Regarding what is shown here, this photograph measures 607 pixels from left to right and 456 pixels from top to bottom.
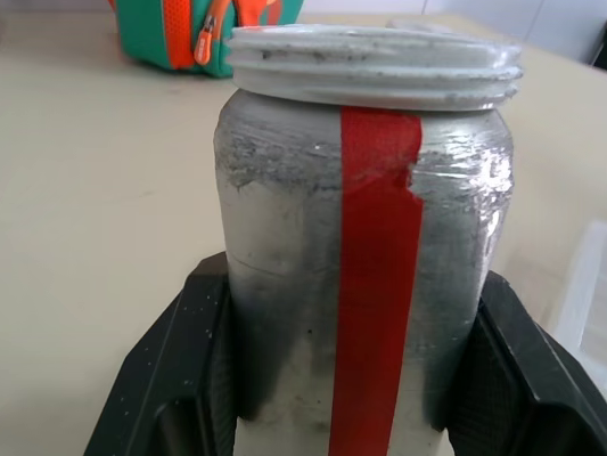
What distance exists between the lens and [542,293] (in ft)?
0.747

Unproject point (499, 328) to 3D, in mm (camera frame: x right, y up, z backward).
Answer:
(29, -15, -66)

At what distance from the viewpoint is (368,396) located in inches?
2.66

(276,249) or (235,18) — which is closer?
(276,249)

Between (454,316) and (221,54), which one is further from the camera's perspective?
(221,54)

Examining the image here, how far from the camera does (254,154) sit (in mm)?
61

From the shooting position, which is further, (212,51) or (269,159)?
(212,51)

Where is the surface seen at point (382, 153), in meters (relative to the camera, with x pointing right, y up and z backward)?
(0.010, 0.009, -0.057)

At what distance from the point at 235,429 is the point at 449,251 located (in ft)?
0.161

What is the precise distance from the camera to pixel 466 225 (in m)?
0.061

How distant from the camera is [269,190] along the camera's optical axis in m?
0.061

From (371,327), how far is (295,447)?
2.8 cm

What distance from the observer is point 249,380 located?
7.5 centimetres

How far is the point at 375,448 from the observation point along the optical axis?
73 millimetres

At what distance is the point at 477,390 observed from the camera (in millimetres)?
68

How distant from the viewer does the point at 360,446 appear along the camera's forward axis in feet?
0.236

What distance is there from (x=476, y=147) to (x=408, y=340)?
0.094 ft

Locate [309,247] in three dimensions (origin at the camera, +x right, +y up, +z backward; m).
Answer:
(0.001, -0.003, -0.061)

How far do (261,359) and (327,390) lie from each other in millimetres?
11

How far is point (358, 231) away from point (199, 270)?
3.3cm
